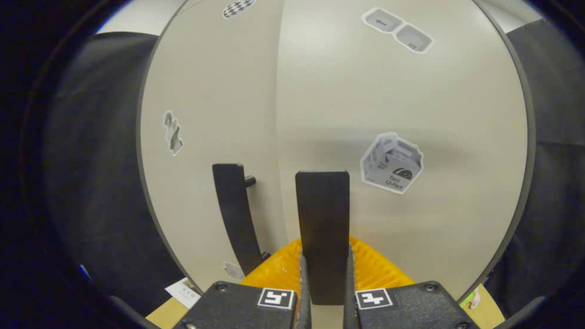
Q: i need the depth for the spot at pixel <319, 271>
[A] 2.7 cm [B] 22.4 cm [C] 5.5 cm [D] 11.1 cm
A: D
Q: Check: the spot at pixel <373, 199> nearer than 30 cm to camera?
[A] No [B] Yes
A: B
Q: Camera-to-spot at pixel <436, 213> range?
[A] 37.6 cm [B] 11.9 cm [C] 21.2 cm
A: B
